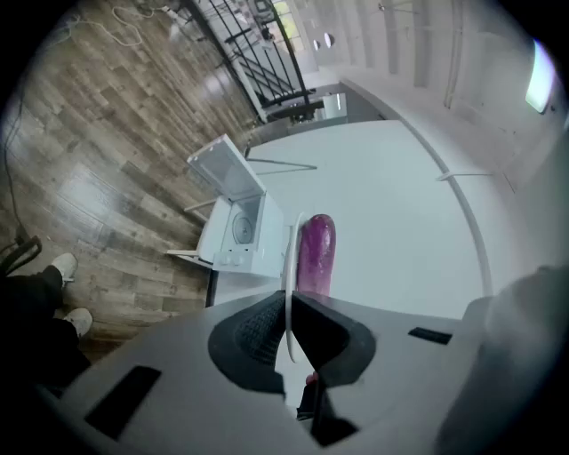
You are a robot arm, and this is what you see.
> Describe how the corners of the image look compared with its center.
Dark, nearly black
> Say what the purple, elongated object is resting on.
The purple object is resting on the white tabletop.
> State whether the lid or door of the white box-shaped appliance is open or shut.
Open
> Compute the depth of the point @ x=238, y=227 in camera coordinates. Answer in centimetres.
78.2
